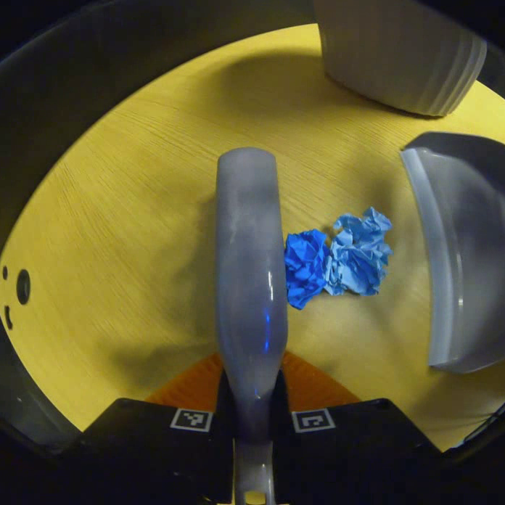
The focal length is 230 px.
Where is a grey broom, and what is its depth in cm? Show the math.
Location: (249, 258)
Edges: (215, 326), (287, 326)
Size in pixels = 287 - 215 = 72 px
Physical size: about 3.4 cm
Depth = focal length * physical size / size in pixels = 230 * 3.4 / 72 = 10.9 cm
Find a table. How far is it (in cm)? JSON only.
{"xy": [131, 222], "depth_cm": 19.2}
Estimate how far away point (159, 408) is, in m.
0.065
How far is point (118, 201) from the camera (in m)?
0.200
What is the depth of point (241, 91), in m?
0.218
